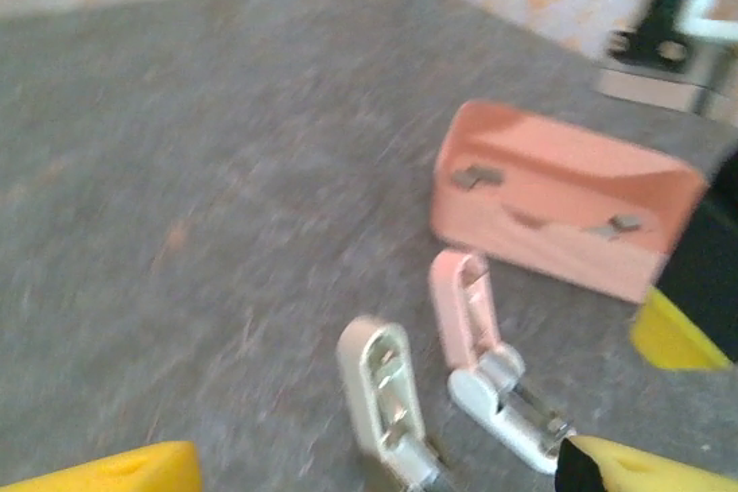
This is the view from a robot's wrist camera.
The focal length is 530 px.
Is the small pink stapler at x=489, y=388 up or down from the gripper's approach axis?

down

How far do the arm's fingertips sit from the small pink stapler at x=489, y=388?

16.0 cm

